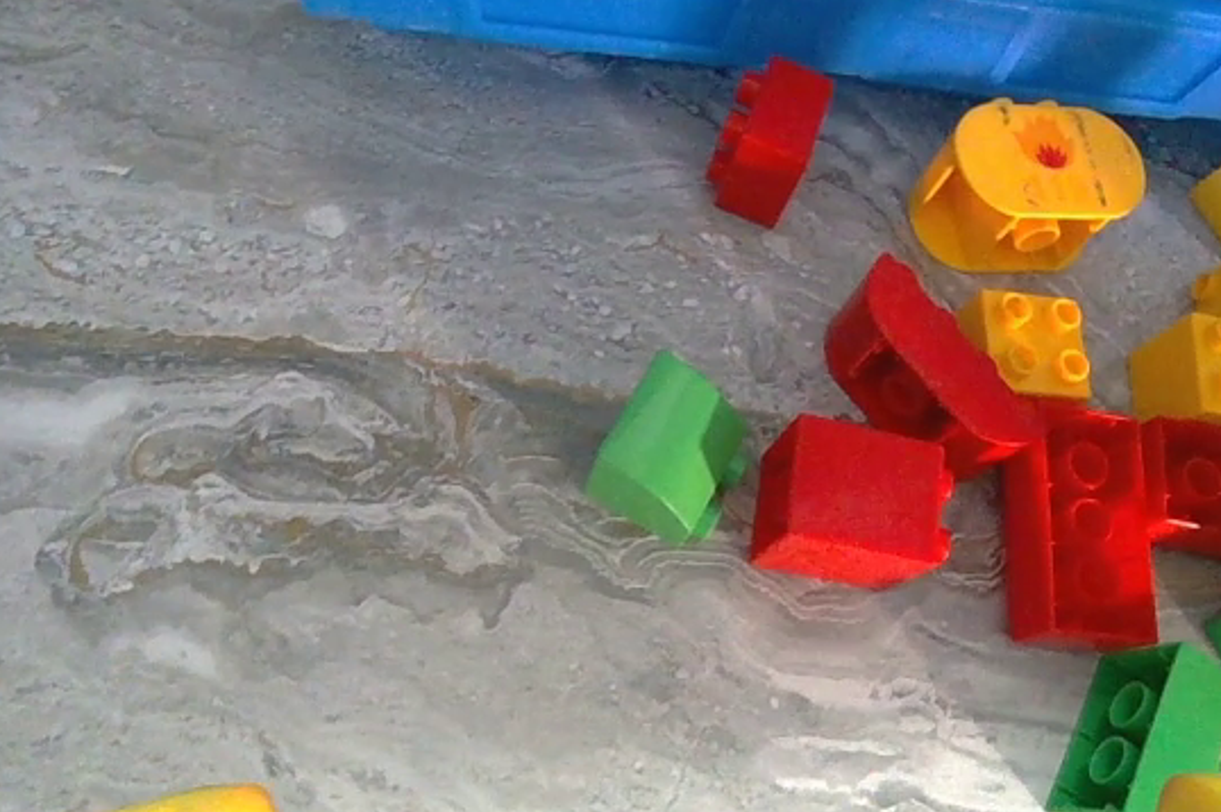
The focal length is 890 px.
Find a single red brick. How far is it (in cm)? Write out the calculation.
Location: (768, 137)
Edges: (737, 216), (798, 65)
Size in the image = √((798 − 737)² + (216 − 65)²) = 163 px
Physical size ≈ 4.4 cm
Distance = focal length × physical size ÷ size in the image = 890 × 4.4 ÷ 163 = 24.0 cm
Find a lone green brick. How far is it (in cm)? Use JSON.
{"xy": [672, 445], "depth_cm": 20.8}
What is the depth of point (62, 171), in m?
0.223
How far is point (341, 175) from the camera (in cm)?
24.0
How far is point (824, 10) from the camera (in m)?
0.235
